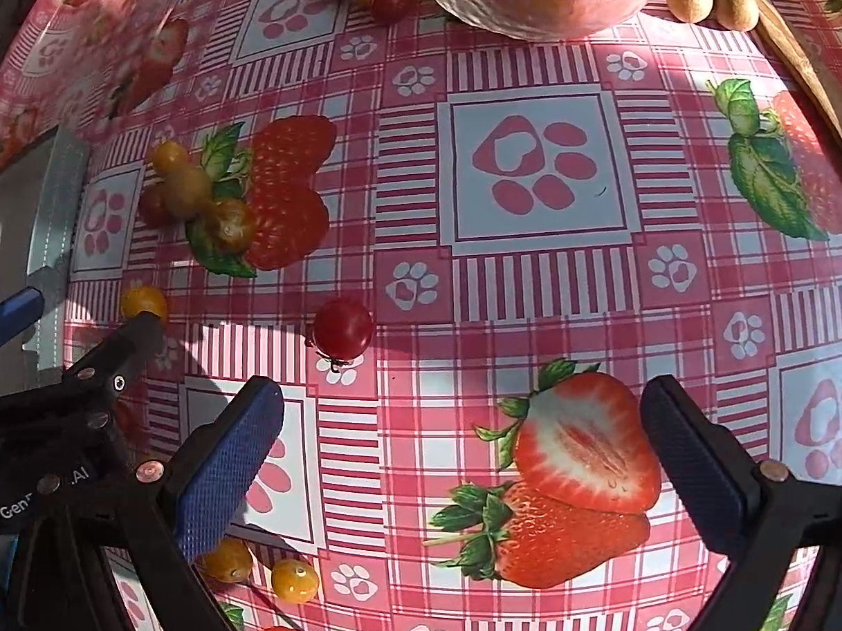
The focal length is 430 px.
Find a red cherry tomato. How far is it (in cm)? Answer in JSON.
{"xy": [341, 325], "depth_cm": 14.1}
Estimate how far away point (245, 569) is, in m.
0.13
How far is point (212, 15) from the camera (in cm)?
22.8
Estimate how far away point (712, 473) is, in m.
0.07
